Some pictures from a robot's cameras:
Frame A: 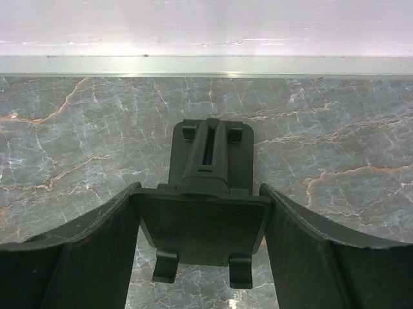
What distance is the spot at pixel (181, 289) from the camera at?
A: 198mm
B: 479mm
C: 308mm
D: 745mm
A

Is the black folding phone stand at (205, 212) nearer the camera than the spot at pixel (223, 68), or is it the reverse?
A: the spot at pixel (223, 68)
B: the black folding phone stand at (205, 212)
B

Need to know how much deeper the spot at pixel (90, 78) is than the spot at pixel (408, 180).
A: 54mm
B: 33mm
B

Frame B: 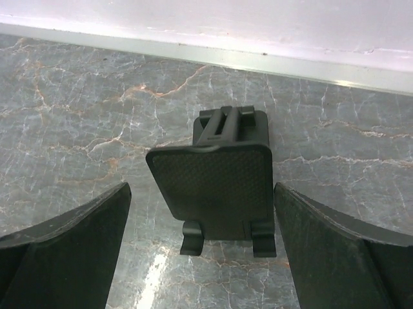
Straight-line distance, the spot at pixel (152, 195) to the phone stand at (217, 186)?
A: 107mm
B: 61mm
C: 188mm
A

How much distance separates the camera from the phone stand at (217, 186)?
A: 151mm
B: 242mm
A

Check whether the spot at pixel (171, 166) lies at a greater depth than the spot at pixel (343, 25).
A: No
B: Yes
A

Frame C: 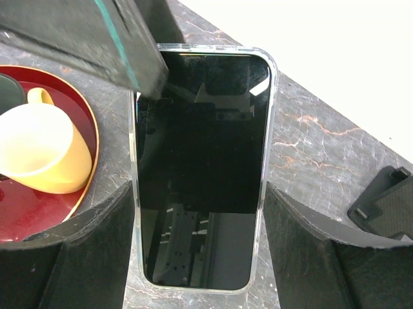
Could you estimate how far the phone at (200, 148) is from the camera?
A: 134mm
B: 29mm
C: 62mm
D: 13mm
A

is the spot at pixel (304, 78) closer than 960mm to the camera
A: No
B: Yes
B

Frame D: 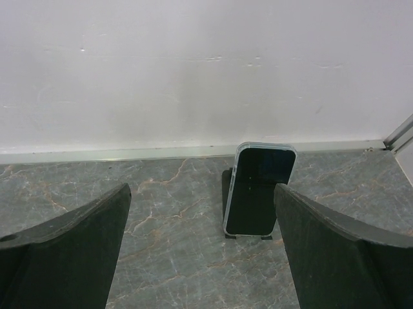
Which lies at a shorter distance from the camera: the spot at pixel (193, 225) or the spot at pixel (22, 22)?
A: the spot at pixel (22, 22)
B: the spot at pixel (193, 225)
A

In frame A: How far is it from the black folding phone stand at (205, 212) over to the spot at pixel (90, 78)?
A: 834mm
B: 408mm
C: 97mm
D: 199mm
D

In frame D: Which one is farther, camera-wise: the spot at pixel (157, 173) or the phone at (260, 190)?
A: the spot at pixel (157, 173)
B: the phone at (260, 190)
A

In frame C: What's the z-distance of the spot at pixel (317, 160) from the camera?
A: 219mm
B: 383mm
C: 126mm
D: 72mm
B

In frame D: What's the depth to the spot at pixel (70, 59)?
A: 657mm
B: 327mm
B

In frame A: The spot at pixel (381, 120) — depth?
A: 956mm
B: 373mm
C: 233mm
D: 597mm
C

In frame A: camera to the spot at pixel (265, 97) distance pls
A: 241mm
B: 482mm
A

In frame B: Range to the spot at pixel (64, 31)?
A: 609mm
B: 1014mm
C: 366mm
C

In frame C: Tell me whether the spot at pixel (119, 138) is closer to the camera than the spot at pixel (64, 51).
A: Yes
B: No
B

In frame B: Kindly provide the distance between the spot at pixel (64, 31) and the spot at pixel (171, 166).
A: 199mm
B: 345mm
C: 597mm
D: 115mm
B

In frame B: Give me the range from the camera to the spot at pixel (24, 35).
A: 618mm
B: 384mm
B

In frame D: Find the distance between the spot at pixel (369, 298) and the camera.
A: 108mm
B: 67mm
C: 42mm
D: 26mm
B

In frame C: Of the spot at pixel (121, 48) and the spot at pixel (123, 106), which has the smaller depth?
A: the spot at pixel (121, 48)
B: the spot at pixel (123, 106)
A

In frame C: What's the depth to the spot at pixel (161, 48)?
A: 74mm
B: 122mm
B

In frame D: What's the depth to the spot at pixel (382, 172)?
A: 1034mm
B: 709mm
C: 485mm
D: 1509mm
C

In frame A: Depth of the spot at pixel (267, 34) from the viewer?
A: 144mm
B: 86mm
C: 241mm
C

